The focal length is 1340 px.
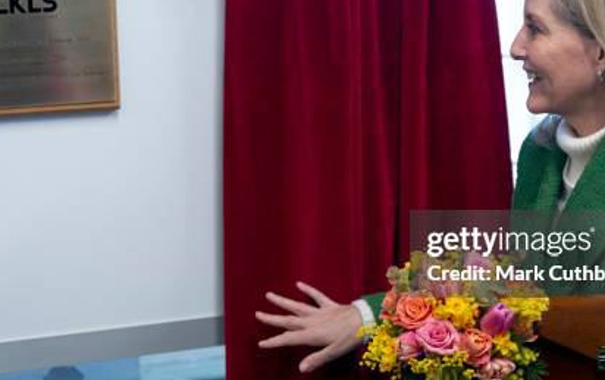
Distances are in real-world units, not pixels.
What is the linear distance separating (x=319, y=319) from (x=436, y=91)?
576 millimetres

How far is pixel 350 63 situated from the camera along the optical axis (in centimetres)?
276

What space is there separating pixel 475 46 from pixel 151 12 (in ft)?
2.30

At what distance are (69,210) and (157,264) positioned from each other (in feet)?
0.75

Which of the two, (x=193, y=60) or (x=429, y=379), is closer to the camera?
(x=429, y=379)

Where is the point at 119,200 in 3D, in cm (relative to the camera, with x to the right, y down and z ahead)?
(-39, 2, 283)

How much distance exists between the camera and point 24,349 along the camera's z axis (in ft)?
9.10

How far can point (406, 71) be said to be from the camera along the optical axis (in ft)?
9.38

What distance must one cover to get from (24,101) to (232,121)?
0.43m

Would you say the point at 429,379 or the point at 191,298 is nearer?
the point at 429,379

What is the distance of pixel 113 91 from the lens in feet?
9.10

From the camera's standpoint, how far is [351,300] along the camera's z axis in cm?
283

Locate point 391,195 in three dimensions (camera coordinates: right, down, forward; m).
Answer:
(0.19, 0.01, 2.89)

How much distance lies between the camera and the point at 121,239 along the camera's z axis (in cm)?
284

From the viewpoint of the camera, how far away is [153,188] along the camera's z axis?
2855 millimetres

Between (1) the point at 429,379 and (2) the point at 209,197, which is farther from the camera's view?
(2) the point at 209,197

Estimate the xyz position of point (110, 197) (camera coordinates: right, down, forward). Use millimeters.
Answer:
(-403, 15, 2820)

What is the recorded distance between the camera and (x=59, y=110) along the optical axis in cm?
274

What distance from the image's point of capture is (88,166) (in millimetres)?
2794

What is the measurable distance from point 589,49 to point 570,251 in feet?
1.26

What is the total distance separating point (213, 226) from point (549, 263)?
75 cm
